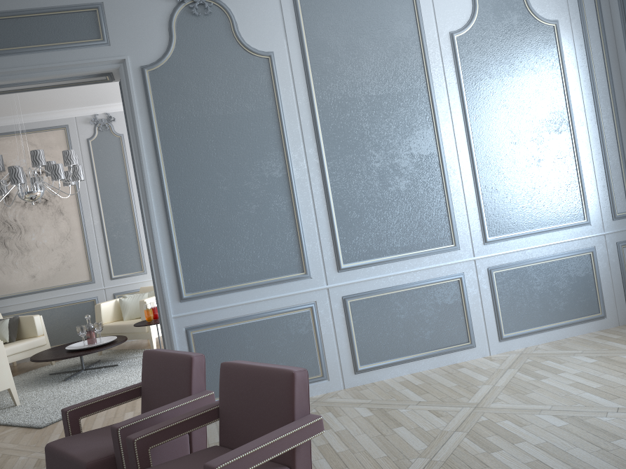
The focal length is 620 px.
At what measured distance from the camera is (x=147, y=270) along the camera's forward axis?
7.22m

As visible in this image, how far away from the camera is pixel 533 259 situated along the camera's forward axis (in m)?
4.29

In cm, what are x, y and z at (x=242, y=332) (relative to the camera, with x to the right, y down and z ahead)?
(-44, 61, 383)

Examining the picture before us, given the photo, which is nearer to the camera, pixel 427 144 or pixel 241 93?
pixel 241 93

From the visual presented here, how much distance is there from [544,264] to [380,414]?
1.69m

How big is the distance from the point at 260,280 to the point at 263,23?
1610 mm

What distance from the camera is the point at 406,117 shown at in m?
4.08

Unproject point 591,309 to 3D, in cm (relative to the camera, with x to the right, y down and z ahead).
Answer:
(193, 52, 439)

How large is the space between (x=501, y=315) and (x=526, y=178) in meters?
0.95

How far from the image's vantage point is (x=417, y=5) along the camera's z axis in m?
4.08

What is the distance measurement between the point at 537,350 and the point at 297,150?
206 centimetres

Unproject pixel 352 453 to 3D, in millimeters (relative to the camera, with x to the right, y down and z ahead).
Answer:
(184, 1028, 2949)

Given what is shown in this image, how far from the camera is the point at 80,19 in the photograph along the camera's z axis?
3.61 m

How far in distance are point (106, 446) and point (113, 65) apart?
87.9 inches

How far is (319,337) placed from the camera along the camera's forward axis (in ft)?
12.9

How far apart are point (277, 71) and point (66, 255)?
425 cm

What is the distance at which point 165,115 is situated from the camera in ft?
12.2

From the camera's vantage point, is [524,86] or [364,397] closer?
[364,397]

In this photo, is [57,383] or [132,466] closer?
[132,466]

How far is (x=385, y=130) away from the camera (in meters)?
4.05

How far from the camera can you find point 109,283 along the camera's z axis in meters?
7.13

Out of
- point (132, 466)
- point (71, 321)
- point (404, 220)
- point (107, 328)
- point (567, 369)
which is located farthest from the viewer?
point (71, 321)

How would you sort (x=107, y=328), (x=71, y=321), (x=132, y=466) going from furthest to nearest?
1. (x=71, y=321)
2. (x=107, y=328)
3. (x=132, y=466)
